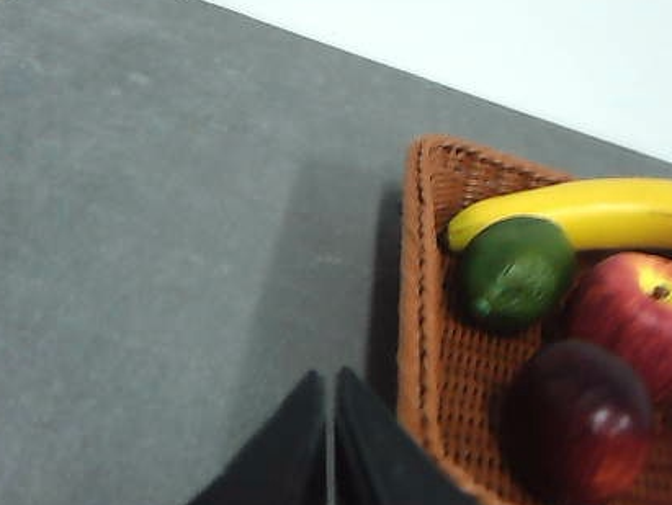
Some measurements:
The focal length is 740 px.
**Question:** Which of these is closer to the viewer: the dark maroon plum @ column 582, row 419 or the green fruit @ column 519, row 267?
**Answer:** dark maroon plum

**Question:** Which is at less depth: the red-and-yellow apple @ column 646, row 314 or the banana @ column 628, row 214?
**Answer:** red-and-yellow apple

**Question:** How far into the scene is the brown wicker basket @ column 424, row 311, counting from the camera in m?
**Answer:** 0.319

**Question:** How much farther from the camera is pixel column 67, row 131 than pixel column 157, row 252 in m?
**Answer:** 0.063

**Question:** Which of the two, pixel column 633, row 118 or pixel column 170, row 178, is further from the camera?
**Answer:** pixel column 633, row 118

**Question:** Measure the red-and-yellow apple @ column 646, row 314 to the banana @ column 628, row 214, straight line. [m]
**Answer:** 0.102

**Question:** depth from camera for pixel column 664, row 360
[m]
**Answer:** 0.357

